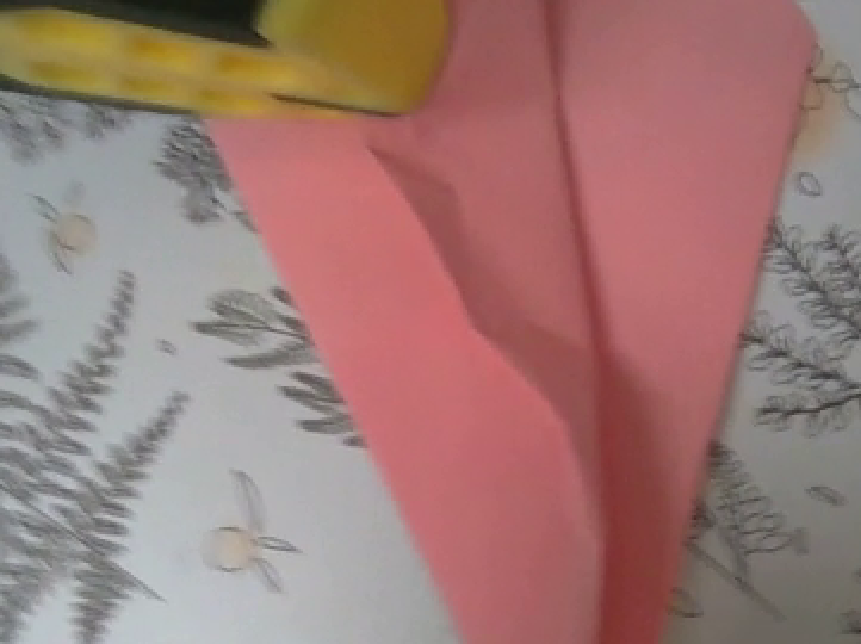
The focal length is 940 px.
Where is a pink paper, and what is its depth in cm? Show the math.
Location: (516, 261)
Edge pixels: (264, 235), (730, 357)
Apparent size = √((730 − 264)² + (357 − 235)²) = 482 px
True size ≈ 8.6 cm
Depth = focal length × true size / apparent size = 940 × 8.6 / 482 = 16.8 cm
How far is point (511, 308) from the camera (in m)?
0.156
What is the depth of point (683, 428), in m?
0.147
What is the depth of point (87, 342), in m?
0.180
